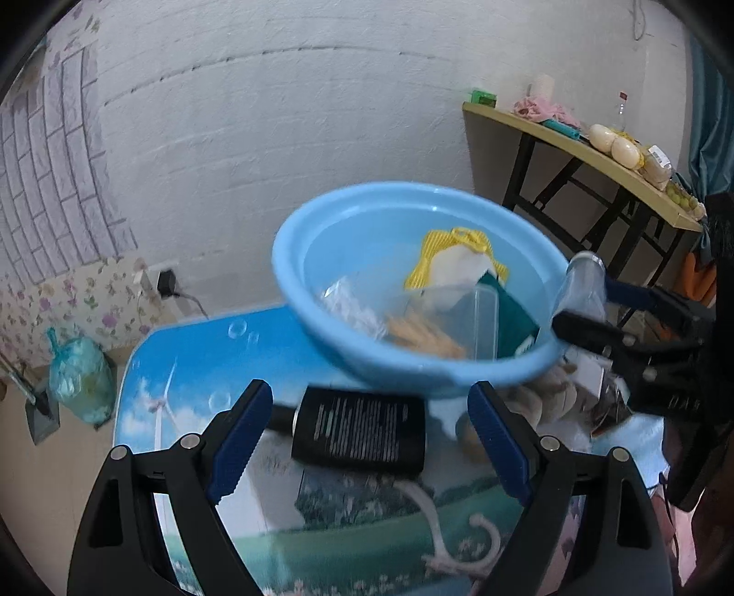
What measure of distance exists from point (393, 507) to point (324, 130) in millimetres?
672

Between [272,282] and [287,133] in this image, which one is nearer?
[287,133]

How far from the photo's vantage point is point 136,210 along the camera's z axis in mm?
483

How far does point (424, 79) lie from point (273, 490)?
78.1 cm

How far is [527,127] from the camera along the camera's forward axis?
0.419 m

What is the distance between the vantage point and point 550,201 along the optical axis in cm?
61.6

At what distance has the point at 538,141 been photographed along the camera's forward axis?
578mm

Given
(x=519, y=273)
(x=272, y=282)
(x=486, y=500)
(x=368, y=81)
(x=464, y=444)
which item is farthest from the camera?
(x=272, y=282)

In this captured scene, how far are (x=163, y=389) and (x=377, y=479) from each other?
0.675 ft

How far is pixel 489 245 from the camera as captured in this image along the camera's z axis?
0.849 feet

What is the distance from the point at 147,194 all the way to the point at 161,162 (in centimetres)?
8.8

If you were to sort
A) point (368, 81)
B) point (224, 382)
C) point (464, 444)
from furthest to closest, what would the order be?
point (368, 81), point (224, 382), point (464, 444)

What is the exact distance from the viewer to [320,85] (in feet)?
1.512

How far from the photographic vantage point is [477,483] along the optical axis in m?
0.166

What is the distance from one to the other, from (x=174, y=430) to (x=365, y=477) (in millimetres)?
162

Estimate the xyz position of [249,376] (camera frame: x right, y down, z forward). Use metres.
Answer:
(-0.105, 0.061, 0.226)

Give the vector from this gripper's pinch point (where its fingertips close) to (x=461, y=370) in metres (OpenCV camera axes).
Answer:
(0.045, -0.004, -0.002)

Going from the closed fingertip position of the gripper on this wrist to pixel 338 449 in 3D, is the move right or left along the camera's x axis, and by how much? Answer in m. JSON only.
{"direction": "left", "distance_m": 0.020}

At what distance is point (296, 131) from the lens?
1.719 feet

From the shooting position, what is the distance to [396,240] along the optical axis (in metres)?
0.317

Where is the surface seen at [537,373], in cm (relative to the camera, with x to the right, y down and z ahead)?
(9.4, 3.7, 13.3)

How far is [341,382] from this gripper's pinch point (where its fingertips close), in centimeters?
10.5

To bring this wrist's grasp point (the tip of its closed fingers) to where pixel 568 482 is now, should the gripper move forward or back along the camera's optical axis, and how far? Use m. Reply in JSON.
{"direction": "back", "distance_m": 0.081}

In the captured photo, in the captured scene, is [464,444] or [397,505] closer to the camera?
[397,505]

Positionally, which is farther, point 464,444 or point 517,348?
point 464,444

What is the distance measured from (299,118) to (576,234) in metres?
0.711

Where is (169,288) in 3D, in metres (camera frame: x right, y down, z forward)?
(-0.522, -0.047, 0.601)
